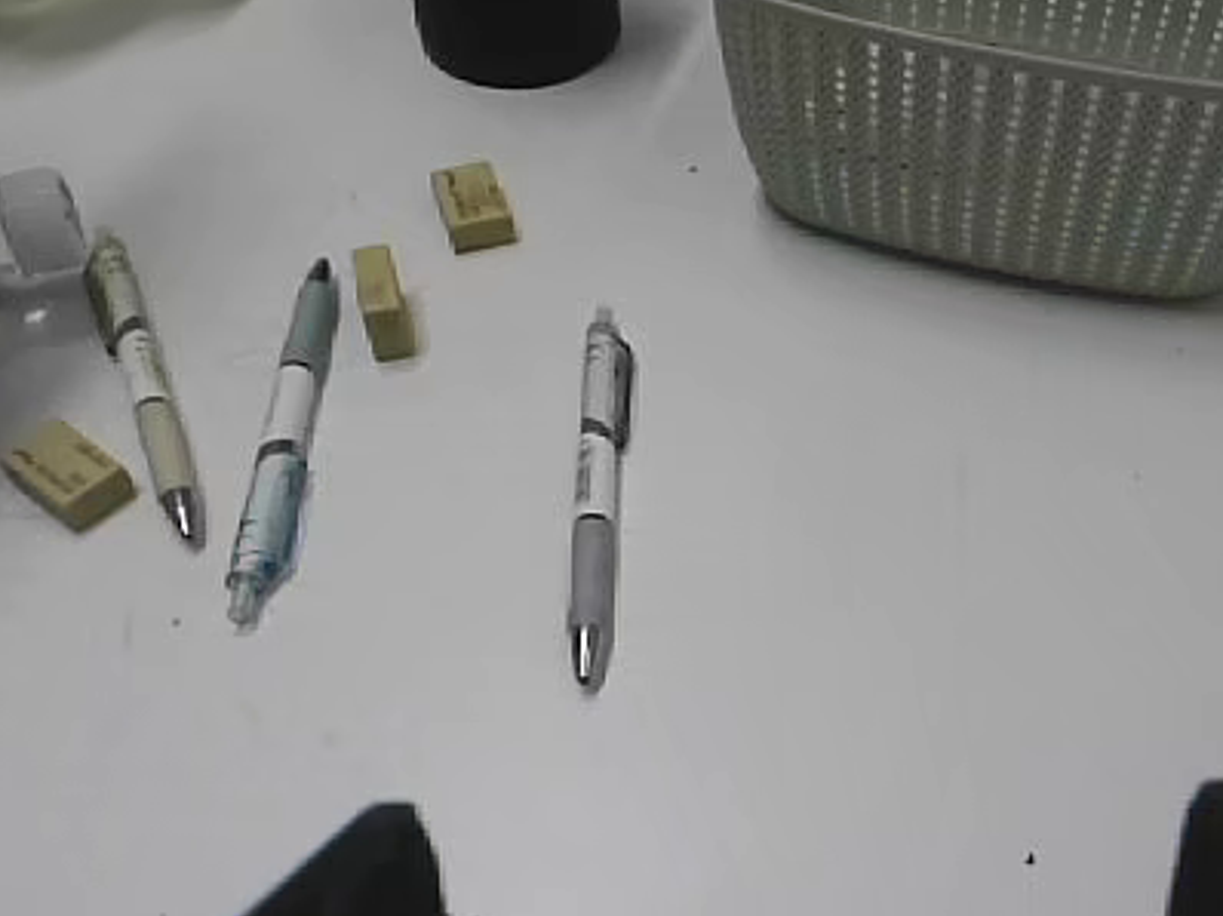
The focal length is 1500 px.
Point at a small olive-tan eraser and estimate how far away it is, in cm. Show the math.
Location: (75, 481)
Endpoints: (24, 440), (111, 509)
Span in pixels = sqrt((111 - 24)^2 + (509 - 440)^2) = 111 px
Physical span: about 3.3 cm
Depth = focal length * physical span / span in pixels = 1500 * 3.3 / 111 = 44.6 cm
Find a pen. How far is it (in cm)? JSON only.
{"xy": [275, 505], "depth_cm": 43.5}
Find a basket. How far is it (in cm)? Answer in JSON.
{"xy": [1086, 96], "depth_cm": 43.5}
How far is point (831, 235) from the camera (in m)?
0.521
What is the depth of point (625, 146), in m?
0.550
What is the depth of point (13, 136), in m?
0.544
